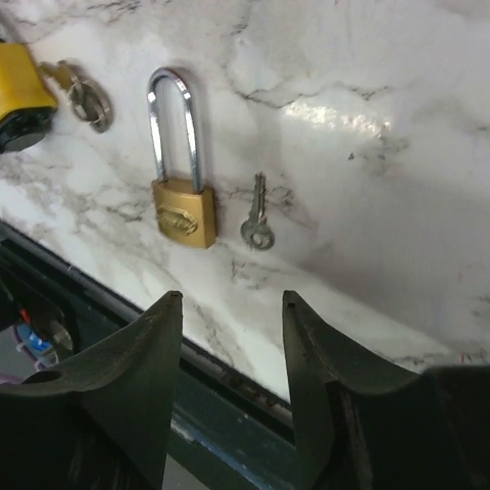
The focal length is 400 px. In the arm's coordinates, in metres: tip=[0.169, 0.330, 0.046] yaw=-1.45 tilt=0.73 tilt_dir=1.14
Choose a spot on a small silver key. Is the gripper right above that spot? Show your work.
Small silver key: at (258, 214)
Going straight down, the gripper lands at: (276, 265)
Error right in the image: about -0.009 m
Error up in the image: about 0.021 m
Image right, in the arm's axes = (cos(yaw), sin(yaw)) = (cos(-1.45), sin(-1.45)) = (0.121, -0.993)
Image up, in the arm's axes = (-sin(yaw), cos(yaw)) = (0.993, 0.121)
Move = error right * image right + error up * image up = -0.009 * (0.121, -0.993) + 0.021 * (0.993, 0.121) = (0.020, 0.011) m
New position = tip + move = (0.169, 0.330) + (0.020, 0.011) = (0.189, 0.341) m
Length of the move = sqrt(0.020^2 + 0.011^2) = 0.023 m
Lined up (within 0.02 m)? 0.023 >= 0.02, so no
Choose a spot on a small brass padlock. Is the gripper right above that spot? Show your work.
Small brass padlock: at (183, 205)
Going straight down, the gripper lands at: (276, 265)
Error right in the image: about -0.040 m
Error up in the image: about 0.021 m
Image right, in the arm's axes = (cos(yaw), sin(yaw)) = (cos(-1.45), sin(-1.45)) = (0.121, -0.993)
Image up, in the arm's axes = (-sin(yaw), cos(yaw)) = (0.993, 0.121)
Move = error right * image right + error up * image up = -0.040 * (0.121, -0.993) + 0.021 * (0.993, 0.121) = (0.016, 0.042) m
New position = tip + move = (0.169, 0.330) + (0.016, 0.042) = (0.185, 0.372) m
Length of the move = sqrt(0.016^2 + 0.042^2) = 0.045 m
Lined up (within 0.02 m)? 0.045 >= 0.02, so no
